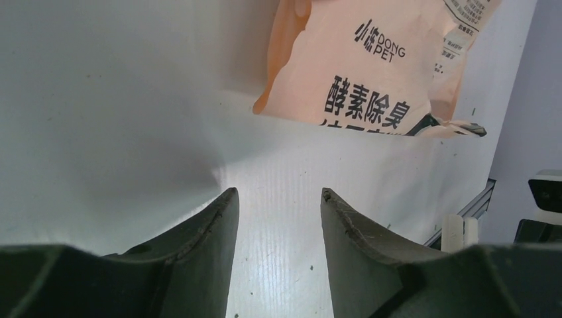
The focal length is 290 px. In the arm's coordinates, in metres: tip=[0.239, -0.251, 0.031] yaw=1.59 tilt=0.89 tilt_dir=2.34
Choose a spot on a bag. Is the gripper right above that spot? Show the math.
Bag: pixel (368, 55)
Spot straight below the gripper: (250, 180)
Gap right in the picture ≈ 0.070 m
Gap up in the picture ≈ 0.070 m
Picture right, in the arm's axes = (cos(yaw), sin(yaw)) = (cos(1.59), sin(1.59)) = (-0.019, 1.000)
Picture up, in the arm's axes = (-sin(yaw), cos(yaw)) = (-1.000, -0.019)
Move = gap right × picture right + gap up × picture up = 0.070 × (-0.019, 1.000) + 0.070 × (-1.000, -0.019) = (-0.071, 0.069) m
Goal = tip + move = (0.239, -0.251) + (-0.071, 0.069) = (0.168, -0.182) m
Length of the move = √((-0.071)² + 0.069²) = 0.099 m
Lined up (within 0.02 m)? 0.099 ≥ 0.02, so no
